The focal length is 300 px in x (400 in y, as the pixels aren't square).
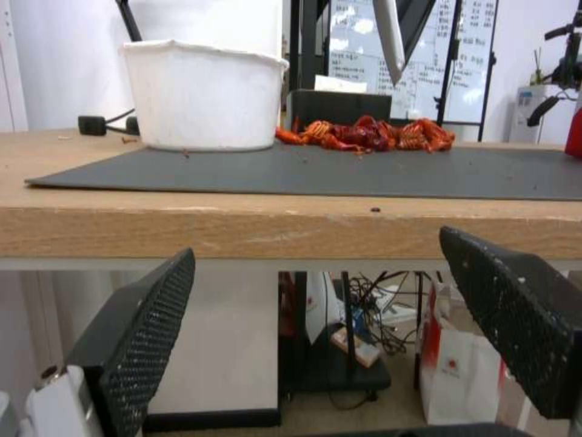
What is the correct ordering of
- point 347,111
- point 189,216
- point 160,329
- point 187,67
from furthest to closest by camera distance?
point 347,111 > point 187,67 > point 189,216 > point 160,329

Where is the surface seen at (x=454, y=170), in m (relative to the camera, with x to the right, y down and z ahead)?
(0.177, -0.040, 0.314)

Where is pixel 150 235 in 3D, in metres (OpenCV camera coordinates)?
(-0.078, 0.006, 0.162)

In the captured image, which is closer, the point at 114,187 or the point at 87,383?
the point at 87,383

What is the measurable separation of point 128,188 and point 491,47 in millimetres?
3140

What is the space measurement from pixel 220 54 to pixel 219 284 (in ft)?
2.176

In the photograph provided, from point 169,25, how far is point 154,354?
82.3cm

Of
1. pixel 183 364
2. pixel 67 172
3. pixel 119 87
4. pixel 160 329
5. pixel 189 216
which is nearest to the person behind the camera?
pixel 160 329

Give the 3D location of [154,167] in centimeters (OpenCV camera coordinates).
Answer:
(-12.0, -3.5, 25.8)

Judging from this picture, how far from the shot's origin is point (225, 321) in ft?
3.049

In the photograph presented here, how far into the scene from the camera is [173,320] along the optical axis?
0.329ft

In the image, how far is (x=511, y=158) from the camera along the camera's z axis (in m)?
0.447

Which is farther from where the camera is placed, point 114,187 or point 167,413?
point 167,413

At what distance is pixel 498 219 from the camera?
6.94 inches

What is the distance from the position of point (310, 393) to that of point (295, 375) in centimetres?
9.0

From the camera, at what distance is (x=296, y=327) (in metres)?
1.097

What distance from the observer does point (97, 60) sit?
2.467 feet

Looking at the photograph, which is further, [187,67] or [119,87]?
[119,87]

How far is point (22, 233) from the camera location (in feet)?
0.509

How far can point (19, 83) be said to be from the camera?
2.120ft

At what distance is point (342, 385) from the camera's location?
1090 mm

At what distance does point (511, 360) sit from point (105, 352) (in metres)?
0.108

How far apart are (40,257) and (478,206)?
0.267 m
